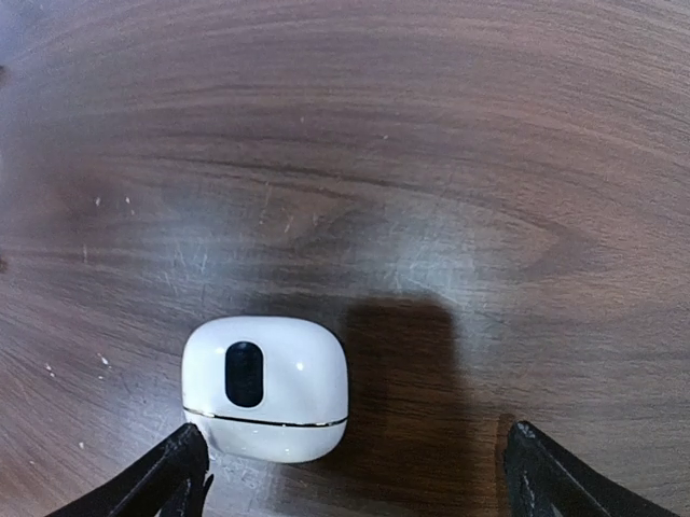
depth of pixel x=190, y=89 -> 14.9 centimetres
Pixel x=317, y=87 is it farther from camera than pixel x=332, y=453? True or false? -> true
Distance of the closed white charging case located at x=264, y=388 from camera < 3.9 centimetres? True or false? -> false
